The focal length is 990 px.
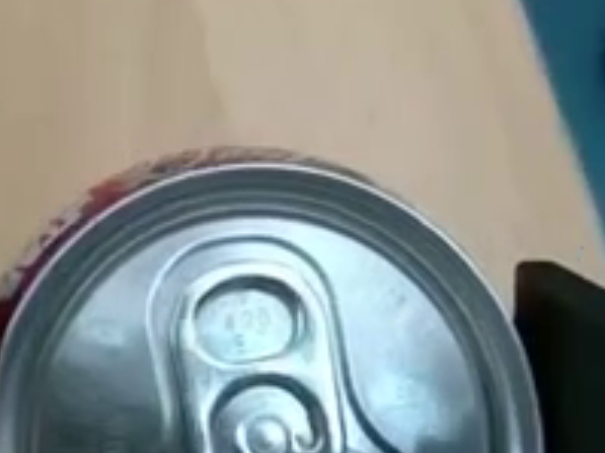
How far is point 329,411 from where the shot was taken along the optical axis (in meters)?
0.091

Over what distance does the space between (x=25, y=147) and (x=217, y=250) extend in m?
0.123

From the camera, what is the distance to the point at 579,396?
92 mm

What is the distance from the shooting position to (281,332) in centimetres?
9.2

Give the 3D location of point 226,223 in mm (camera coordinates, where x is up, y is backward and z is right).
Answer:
(0, -92, -7)

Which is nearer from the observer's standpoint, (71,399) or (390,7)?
(71,399)

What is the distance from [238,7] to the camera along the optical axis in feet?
0.696

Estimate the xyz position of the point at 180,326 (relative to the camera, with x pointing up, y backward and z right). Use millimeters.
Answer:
(-9, -89, -11)

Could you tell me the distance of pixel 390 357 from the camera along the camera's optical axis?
0.306ft

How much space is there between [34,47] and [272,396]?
13.6 centimetres

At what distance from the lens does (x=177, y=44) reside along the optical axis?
209 mm

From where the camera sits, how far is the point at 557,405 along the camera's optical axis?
96mm

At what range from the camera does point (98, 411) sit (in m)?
0.087

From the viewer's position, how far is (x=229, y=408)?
3.51 inches

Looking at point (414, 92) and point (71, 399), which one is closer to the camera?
point (71, 399)

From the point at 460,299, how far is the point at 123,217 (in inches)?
1.27

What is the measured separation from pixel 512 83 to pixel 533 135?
1.2 centimetres

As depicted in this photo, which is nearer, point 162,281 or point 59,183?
point 162,281

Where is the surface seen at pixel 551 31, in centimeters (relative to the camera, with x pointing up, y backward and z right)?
(7.3, -37.7, 9.1)
